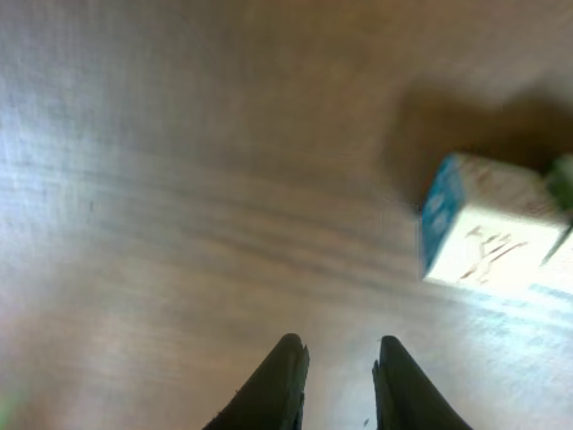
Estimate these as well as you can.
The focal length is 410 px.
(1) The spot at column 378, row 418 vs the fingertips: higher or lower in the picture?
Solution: The spot at column 378, row 418 is lower in the picture.
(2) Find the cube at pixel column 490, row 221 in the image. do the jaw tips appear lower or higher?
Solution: In the image, the jaw tips appear lower than the cube at pixel column 490, row 221.
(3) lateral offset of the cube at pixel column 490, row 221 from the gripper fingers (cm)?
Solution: Lining my fingers up with the cube at pixel column 490, row 221 takes a sideways move of 4.1 centimeters right.
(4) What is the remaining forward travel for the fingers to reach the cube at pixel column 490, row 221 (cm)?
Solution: Along where the gripper points, the separation between its tips and the cube at pixel column 490, row 221 is 2.6 centimeters.
